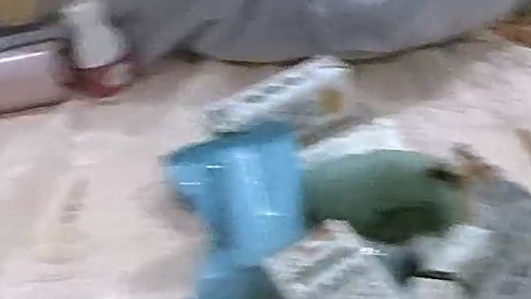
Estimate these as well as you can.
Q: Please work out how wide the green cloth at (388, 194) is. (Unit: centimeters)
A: 5.8 centimeters
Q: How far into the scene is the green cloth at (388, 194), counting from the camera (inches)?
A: 13.2 inches
